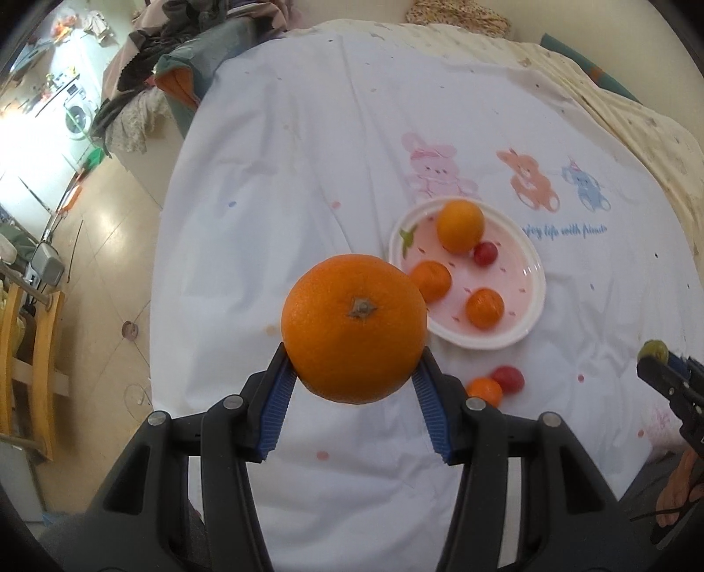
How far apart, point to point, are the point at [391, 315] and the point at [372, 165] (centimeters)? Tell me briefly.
About 31.6 cm apart.
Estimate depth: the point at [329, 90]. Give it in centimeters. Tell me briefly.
Close to 41.7 cm.
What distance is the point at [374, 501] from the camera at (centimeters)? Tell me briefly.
It's roughly 18.5 cm from the lens.
